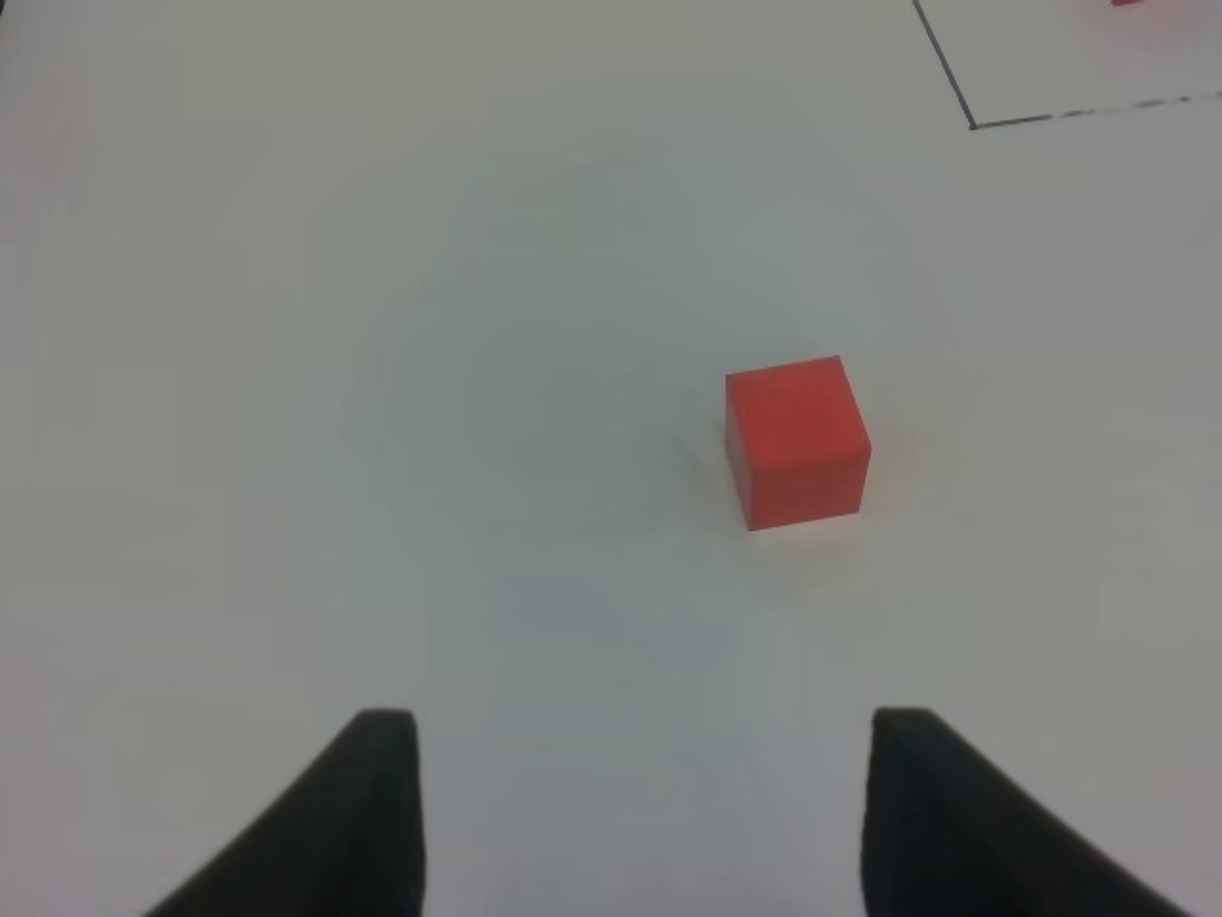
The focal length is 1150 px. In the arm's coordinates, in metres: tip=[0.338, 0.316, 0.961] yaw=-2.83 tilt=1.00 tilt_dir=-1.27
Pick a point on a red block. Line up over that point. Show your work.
Red block: pixel (797, 440)
Going straight down, the gripper lands: below the image
Offset right in the image ≈ 0.055 m
Offset up in the image ≈ 0.165 m
Image right, in the arm's axes = (cos(yaw), sin(yaw)) = (cos(-2.83), sin(-2.83)) = (-0.952, -0.307)
Image up, in the arm's axes = (-sin(yaw), cos(yaw)) = (0.307, -0.952)
Move = offset right * image right + offset up * image up = 0.055 * (-0.952, -0.307) + 0.165 * (0.307, -0.952) = (-0.002, -0.174) m
Target = tip + move = (0.338, 0.316) + (-0.002, -0.174) = (0.336, 0.142) m
Length of the move = sqrt((-0.002)^2 + (-0.174)^2) = 0.174 m
Lined up to begin with (within 0.02 m)? 0.174 >= 0.02, so no
